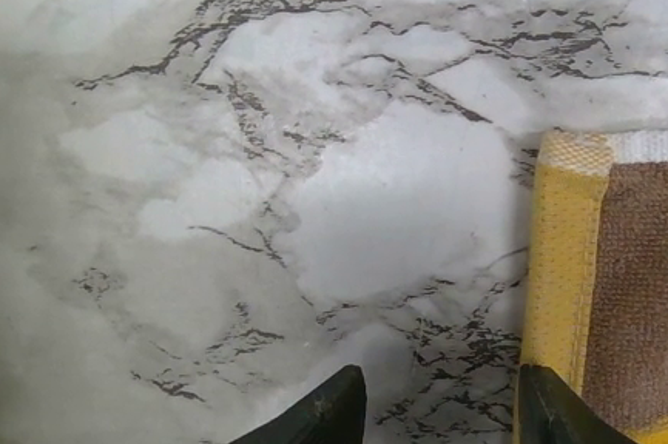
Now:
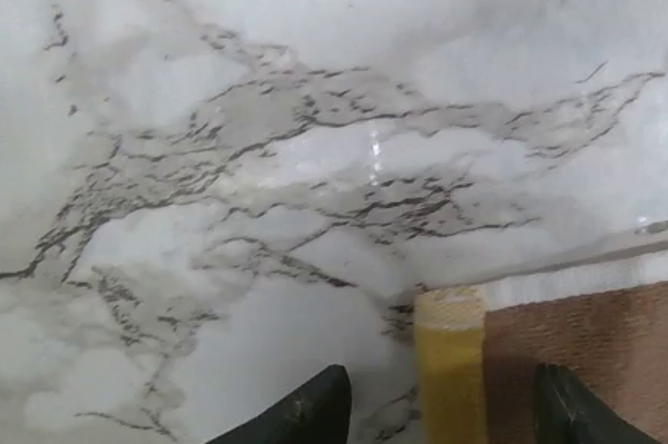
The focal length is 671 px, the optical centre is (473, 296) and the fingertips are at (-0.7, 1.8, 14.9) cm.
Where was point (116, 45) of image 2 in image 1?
out of view
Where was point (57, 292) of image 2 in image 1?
[187, 92]
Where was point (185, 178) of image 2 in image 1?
out of view
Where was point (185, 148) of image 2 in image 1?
out of view
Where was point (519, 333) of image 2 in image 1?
[644, 193]
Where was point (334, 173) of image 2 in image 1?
out of view
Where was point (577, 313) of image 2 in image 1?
out of view
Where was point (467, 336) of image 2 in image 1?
[590, 184]
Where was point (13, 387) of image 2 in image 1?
[132, 191]
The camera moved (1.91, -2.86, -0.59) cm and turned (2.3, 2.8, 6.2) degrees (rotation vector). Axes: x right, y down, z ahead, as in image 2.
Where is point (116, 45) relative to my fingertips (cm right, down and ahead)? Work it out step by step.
Same point in image 1: out of view, so can't triangulate
Depth: about 13.2 cm
Right of the camera = (x - centre x) * depth / focal length = (116 - 473) * 13.2 / 671 = -7.0 cm
Down from the camera = (y - centre y) * depth / focal length = (45 - 296) * 13.2 / 671 = -4.9 cm
From the fingertips = (right, down, depth) - fingertips = (-7.0, -4.9, 13.2) - (-0.7, 1.8, 14.9) = (-6.3, -6.7, -1.7) cm
Would the fingertips close on that exact spot? no
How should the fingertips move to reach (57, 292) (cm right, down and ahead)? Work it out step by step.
Same point in image 1: (187, 92)
Lens distortion: small
Corrected for the turn = (187, 92) rotated by (-2.3, -2.8, -6.2) degrees = (131, 151)
Disparity in y = 151 - 292 = -141 px
Pixels from centre = 151 - 296 = -145 px
Depth = (focal length * move down - pixels from centre * move ahead) / disparity = (671 * (-2.86) - (-145) * (-0.59)) / (-141) = (-1919.06 - 85.55) / (-141) = -2004.61 / (-141) = 14.2 cm
Right of the camera = (x - centre x) * depth / focal length = (57 - 473) * 14.2 / 671 = -8.8 cm
Down from the camera = (y - centre y) * depth / focal length = (292 - 296) * 14.2 / 671 = -0.1 cm
From the fingertips = (right, down, depth) - fingertips = (-8.8, -0.1, 14.2) - (-0.7, 1.8, 14.9) = (-8.1, -1.9, -0.7) cm
Would the fingertips close on that exact spot? no
